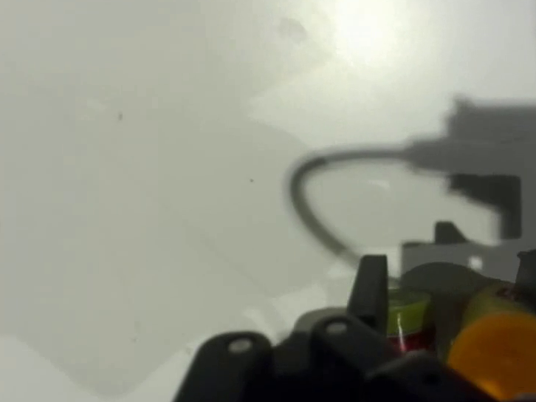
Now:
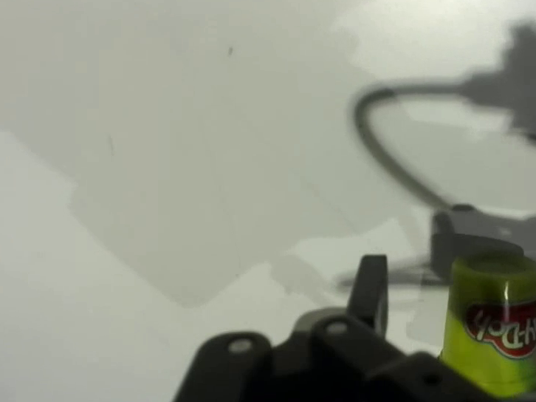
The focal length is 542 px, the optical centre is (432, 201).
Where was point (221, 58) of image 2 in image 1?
[116, 124]
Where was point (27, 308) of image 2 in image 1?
out of view
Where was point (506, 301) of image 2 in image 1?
[400, 332]
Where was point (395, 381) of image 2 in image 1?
on the gripper
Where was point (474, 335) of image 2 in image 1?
hidden
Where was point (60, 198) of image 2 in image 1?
out of view
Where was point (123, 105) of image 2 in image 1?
[16, 176]
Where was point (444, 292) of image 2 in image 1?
hidden
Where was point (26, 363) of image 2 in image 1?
out of view
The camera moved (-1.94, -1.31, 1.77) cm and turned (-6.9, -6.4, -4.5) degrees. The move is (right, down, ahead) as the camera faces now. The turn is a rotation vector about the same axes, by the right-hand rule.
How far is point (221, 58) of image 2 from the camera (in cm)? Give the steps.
Match in image 1: (116, 124)
Lens distortion: small
With the camera's turn undone = (116, 124) rotated by (6.9, 6.4, 4.5) degrees = (195, 40)
Parallax in x = 195 - 221 = -26 px
Pixels from centre = 195 - 432 = -237 px
Depth = (focal length * move right - pixels from centre * move ahead) / parallax = (542 * (-1.94) - (-237) * 1.77) / (-26) = (-1051.48 - (-419.49)) / (-26) = -631.99 / (-26) = 24.3 cm
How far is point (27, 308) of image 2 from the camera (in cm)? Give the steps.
Match in image 1: out of view, so can't triangulate
Depth by eye ~ 30.7 cm
